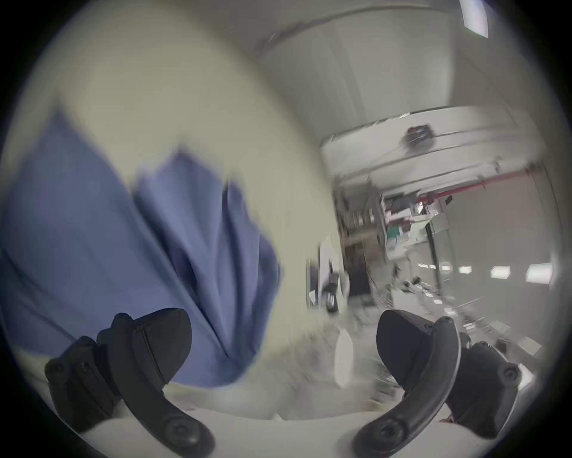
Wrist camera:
Between pixel (326,255) and pixel (228,187), the object deeper in the scene is pixel (326,255).
Pixel (326,255) and pixel (421,147) sit about ninety inches from each other.
The front-to-back separation from pixel (174,274) back to pixel (270,183) is twelve inches.
For pixel (421,147) versus pixel (236,219), closer to the camera is pixel (236,219).
